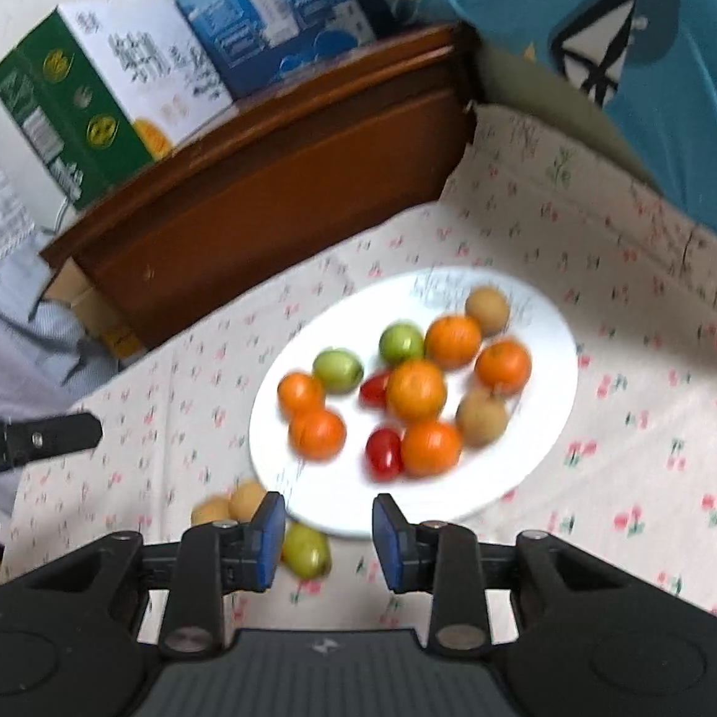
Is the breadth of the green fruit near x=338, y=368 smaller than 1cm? nope
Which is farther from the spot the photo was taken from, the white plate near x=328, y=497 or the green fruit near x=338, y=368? the green fruit
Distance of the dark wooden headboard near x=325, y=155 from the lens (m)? 0.393m
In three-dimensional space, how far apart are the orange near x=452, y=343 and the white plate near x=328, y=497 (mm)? 111mm
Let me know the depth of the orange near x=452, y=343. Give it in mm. 256mm
